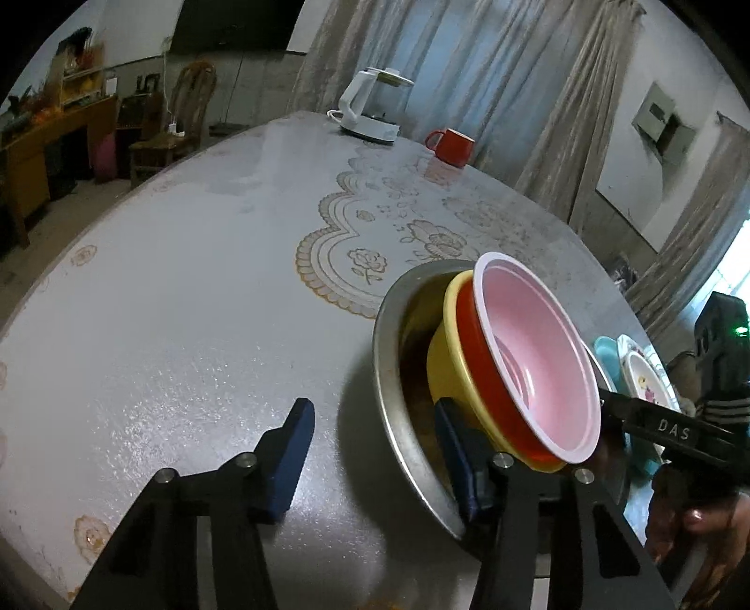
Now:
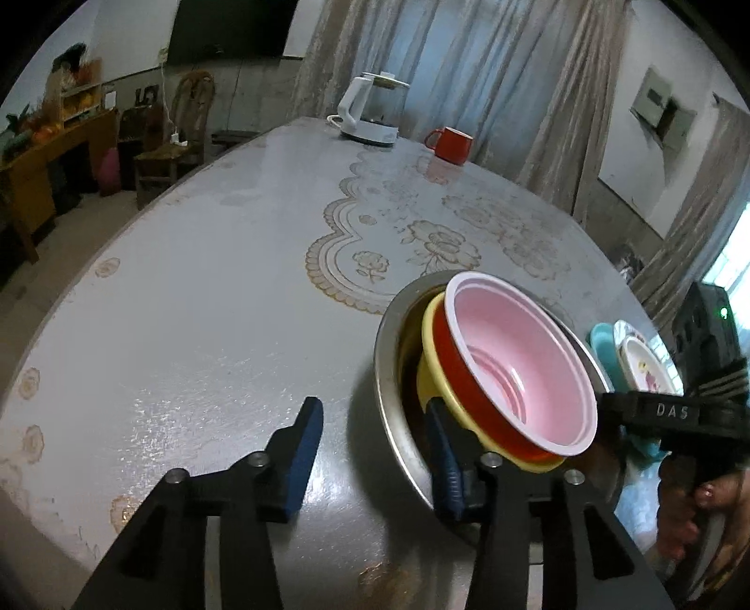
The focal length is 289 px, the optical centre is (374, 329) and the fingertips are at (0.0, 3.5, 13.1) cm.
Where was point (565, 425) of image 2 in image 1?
[570, 430]
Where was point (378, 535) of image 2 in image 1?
[372, 545]
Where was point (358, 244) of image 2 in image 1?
[354, 240]
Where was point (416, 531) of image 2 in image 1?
[414, 543]
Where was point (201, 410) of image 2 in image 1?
[183, 410]
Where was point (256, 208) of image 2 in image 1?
[250, 198]
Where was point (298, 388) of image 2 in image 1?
[287, 389]
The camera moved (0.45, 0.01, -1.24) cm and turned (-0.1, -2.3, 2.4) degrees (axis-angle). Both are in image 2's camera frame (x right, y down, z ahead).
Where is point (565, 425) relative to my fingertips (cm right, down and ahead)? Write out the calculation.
Same point in image 1: (570, 430)
Lens distortion: too large to triangulate
Depth by eye ≈ 13.4 cm
Right of the camera ≈ 11.1 cm
Down from the camera ≈ 5.6 cm
Offset = (right, down, depth) - fingertips = (11.1, 5.6, 13.4) - (0.0, 3.5, 13.1) = (11.1, 2.1, 0.3) cm
Would the fingertips close on that exact spot? no
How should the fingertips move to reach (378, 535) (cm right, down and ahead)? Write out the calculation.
Same point in image 1: (372, 545)
Lens distortion: too large to triangulate
Depth by eye ≈ 11.4 cm
Right of the camera ≈ 0.2 cm
Down from the camera ≈ 10.0 cm
Offset = (right, down, depth) - fingertips = (0.2, 10.0, 11.4) - (0.0, 3.5, 13.1) = (0.2, 6.5, -1.7) cm
Would the fingertips close on that exact spot? no
